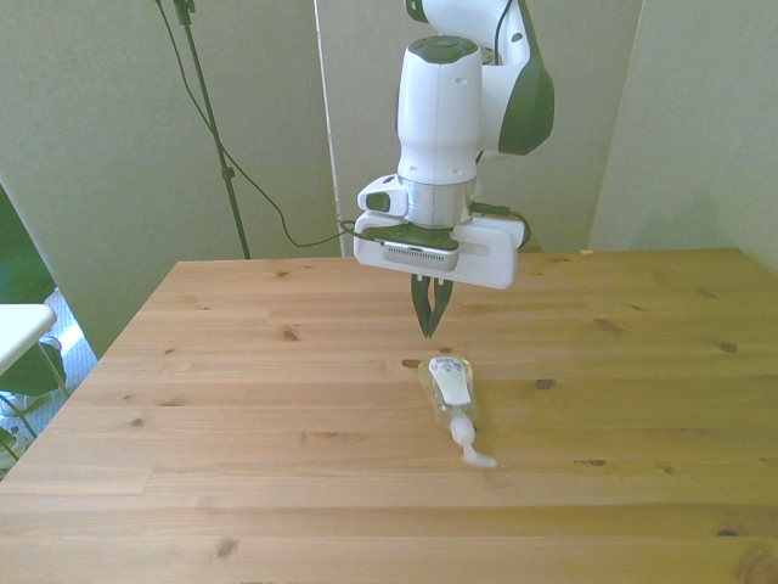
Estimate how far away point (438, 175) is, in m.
0.494
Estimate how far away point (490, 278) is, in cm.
55.3
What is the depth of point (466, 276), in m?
0.565
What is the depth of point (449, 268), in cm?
56.7
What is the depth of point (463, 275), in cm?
56.5
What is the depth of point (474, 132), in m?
0.487
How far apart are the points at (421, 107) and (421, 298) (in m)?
0.239
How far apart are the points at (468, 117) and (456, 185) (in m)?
0.068
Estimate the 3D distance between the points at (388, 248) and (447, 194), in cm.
11.5
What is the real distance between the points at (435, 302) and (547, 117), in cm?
24.9
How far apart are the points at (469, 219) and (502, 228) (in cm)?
3.8
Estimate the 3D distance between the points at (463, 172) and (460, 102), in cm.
7.0
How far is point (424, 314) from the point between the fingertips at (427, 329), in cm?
3.2
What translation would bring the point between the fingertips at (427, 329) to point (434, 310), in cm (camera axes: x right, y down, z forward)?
0.7, -2.6, -3.2
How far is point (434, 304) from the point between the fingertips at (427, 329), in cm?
5.0
